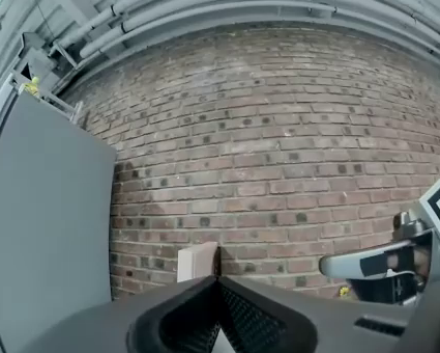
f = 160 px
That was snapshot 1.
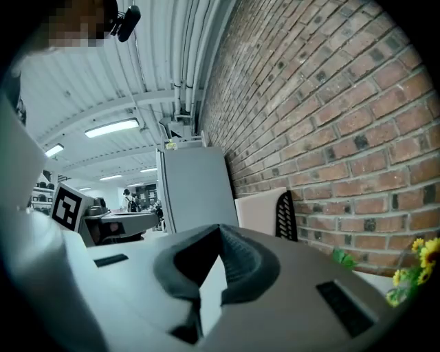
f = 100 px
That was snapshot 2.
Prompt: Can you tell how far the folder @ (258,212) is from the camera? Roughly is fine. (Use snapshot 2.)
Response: Around 36 cm.

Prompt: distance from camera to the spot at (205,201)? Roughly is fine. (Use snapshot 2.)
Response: The depth is 76 cm.

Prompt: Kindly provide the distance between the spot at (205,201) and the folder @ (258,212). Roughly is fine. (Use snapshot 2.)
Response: About 47 cm.

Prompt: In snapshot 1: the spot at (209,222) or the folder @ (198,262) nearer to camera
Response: The nearer one is the folder @ (198,262).

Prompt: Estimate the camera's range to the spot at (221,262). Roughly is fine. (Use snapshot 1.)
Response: Close to 52 cm.

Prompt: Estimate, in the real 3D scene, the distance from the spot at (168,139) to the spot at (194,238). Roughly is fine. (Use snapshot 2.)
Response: I'd say 151 cm.

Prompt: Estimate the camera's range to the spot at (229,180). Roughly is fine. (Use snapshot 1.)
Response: 61 cm.

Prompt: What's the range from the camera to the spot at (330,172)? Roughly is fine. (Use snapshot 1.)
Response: 55 cm, roughly.

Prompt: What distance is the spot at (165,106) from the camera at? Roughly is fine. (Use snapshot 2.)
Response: It's roughly 168 cm from the lens.

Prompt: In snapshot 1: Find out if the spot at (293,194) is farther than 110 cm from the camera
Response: No

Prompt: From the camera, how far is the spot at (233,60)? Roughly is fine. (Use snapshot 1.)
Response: That's 81 cm.

